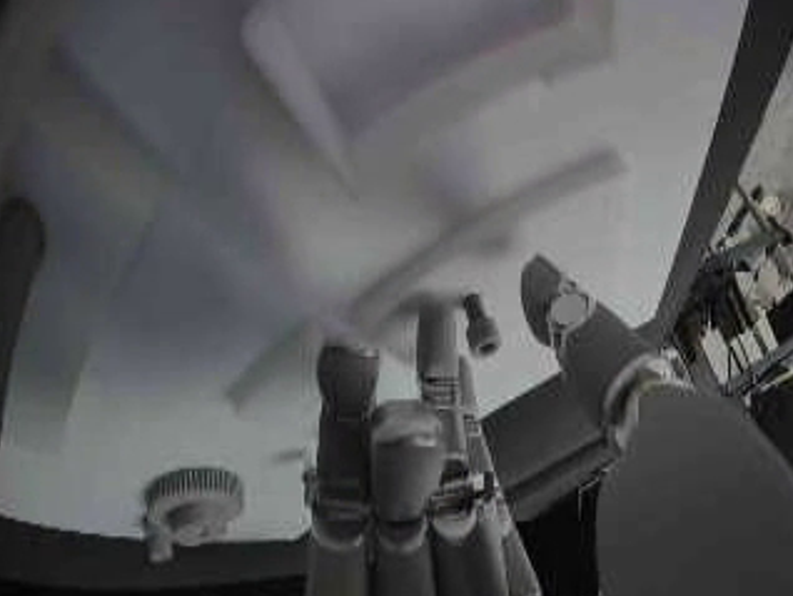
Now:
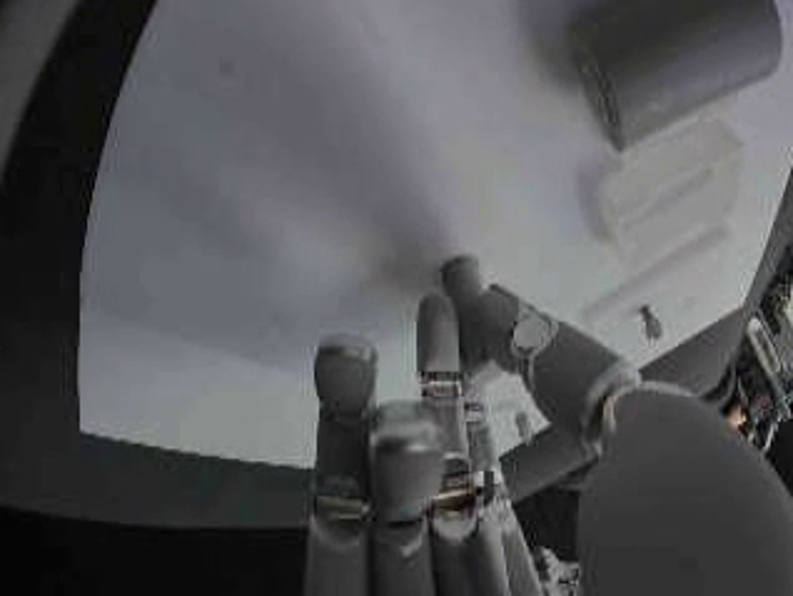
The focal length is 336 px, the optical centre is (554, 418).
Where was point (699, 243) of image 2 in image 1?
[563, 176]
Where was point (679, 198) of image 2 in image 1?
[499, 50]
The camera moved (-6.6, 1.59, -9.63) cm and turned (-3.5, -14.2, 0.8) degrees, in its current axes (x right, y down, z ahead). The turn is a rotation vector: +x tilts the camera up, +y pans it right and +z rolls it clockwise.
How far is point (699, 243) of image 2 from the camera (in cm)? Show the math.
Match in image 1: (563, 176)
Lens distortion: too large to triangulate
Estimated depth ≈ 19.5 cm
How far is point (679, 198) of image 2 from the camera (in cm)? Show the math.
Match in image 1: (499, 50)
Lens distortion: too large to triangulate
Estimated depth ≈ 15.8 cm
